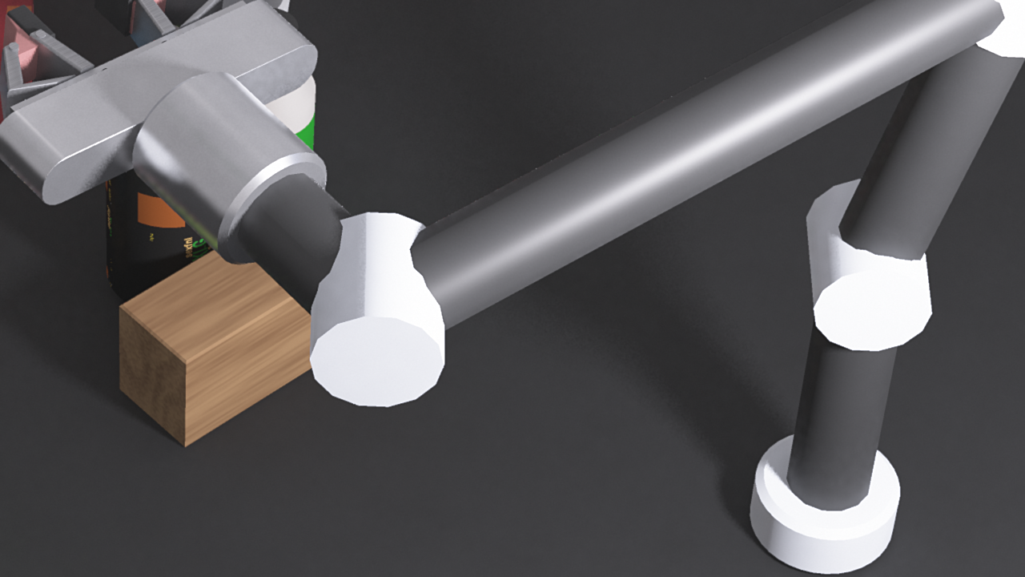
est. distance the point at column 689, row 430 to the block @ column 210, row 344	27 centimeters
the block @ column 210, row 344 distance from viewpoint	211 centimeters
the point at column 121, row 218 range from camera	217 centimeters
depth of the point at column 994, row 22	184 centimeters
depth reading for the point at column 182, row 237	217 centimeters
depth of the point at column 689, row 430	218 centimeters
the point at column 914, row 518 depth	215 centimeters
the point at column 182, row 237 distance from the point at column 121, row 218	3 centimeters
